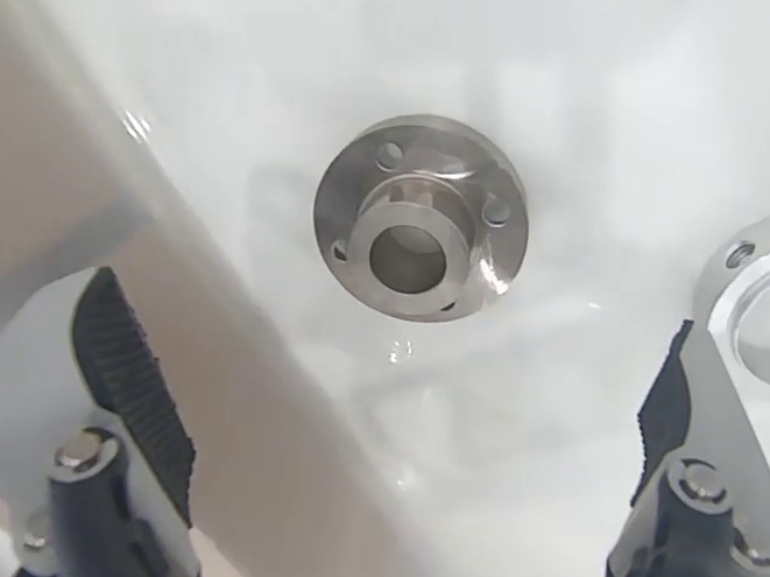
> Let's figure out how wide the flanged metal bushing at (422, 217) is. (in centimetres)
5.4 cm
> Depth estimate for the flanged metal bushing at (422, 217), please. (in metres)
0.133 m
